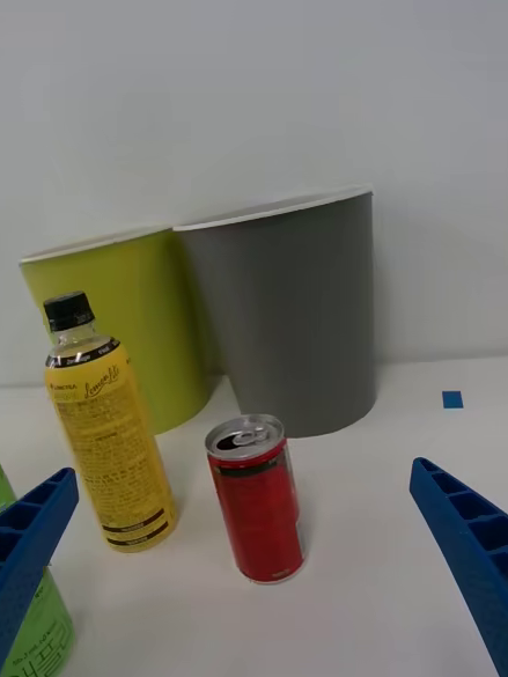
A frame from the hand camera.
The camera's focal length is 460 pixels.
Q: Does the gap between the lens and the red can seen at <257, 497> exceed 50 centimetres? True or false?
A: false
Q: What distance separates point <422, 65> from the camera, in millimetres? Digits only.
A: 470
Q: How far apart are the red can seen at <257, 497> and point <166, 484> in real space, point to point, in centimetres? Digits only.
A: 11.8
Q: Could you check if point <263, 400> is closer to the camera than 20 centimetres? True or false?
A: false
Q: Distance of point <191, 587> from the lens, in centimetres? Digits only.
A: 31.3
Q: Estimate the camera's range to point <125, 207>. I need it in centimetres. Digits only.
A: 62.0
